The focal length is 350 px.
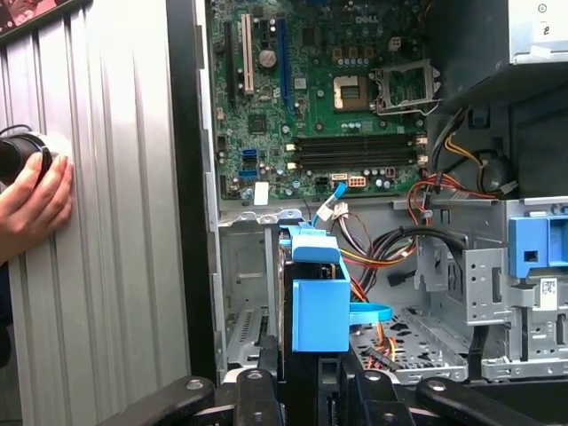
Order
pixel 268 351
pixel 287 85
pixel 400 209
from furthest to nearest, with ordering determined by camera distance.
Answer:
pixel 400 209
pixel 287 85
pixel 268 351

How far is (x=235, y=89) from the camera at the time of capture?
0.403m

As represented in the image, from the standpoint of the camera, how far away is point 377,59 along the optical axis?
40.2 cm

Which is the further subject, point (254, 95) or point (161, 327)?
point (161, 327)

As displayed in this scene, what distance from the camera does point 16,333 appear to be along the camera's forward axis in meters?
0.435

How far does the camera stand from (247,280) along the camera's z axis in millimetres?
432

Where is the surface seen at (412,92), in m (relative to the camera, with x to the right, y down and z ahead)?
(0.149, -0.145, 0.405)

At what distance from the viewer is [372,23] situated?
1.312 feet

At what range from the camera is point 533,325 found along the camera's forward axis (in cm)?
27.5

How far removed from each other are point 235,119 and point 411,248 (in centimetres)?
24.6

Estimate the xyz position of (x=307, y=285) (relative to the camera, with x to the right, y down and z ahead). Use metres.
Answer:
(0.008, 0.023, 0.121)

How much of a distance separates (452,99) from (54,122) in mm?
459

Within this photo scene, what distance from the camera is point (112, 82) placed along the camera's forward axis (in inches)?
16.59

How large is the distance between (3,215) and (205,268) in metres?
0.268

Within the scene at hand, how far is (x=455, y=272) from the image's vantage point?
0.377 metres

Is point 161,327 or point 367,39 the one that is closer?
point 367,39

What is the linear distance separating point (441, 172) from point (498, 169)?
0.317ft

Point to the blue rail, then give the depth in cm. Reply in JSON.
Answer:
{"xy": [315, 306], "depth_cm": 12.1}
